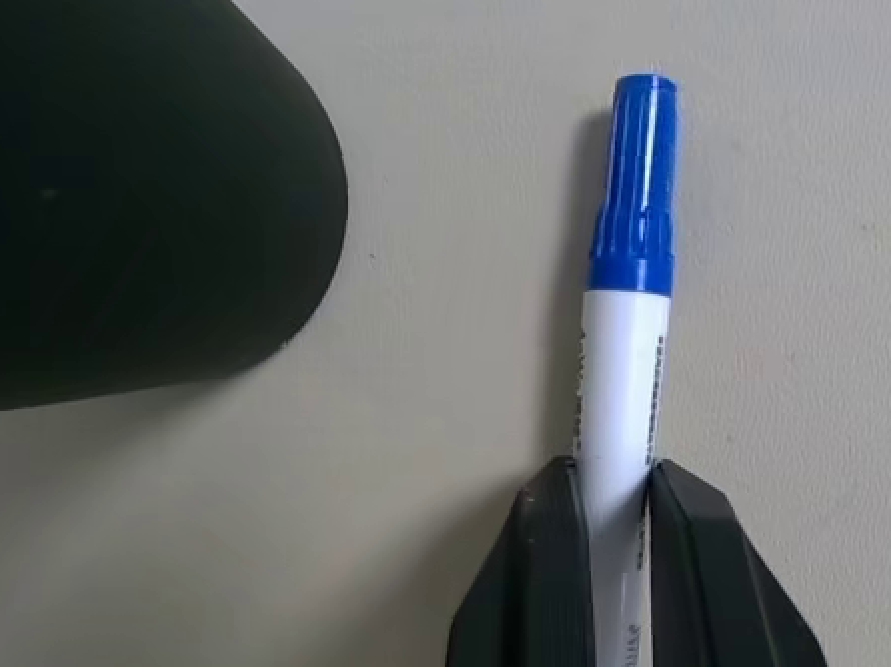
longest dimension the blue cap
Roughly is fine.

0.03 metres or so.

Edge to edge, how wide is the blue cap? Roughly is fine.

Somewhere near 0.01 metres.

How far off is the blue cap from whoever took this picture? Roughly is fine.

0.13 metres.

